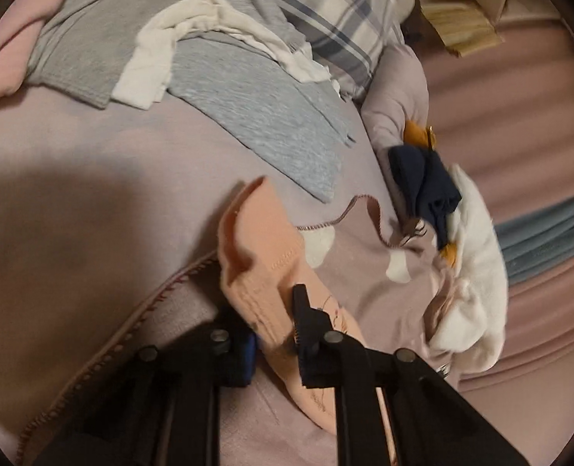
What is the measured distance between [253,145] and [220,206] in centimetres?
5.4

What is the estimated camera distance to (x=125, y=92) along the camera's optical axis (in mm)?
74

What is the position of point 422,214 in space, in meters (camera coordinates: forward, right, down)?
(0.425, 0.277, -0.038)

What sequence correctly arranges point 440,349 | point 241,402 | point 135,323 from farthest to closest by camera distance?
point 440,349, point 241,402, point 135,323

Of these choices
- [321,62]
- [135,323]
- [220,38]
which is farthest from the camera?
[321,62]

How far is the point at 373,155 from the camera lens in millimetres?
449

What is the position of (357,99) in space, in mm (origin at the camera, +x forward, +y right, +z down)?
(472, 166, -311)

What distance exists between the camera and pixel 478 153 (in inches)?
34.51

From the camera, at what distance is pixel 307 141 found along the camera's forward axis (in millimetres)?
184

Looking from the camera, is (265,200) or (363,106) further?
(363,106)

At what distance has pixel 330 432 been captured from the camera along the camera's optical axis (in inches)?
4.64

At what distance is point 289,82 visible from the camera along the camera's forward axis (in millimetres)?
179

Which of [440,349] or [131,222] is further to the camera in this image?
[440,349]

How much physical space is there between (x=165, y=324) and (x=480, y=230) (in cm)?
65.2

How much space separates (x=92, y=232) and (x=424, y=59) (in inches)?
56.51

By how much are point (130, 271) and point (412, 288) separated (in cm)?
33.7

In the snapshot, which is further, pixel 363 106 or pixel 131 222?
pixel 363 106

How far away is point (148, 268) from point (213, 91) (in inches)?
4.34

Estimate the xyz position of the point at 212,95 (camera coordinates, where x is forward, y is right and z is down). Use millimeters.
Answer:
(121, -45, -83)

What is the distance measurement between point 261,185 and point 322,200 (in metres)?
0.09

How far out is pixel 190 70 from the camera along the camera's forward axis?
108mm

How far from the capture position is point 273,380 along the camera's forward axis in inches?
4.02

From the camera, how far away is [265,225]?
112 millimetres
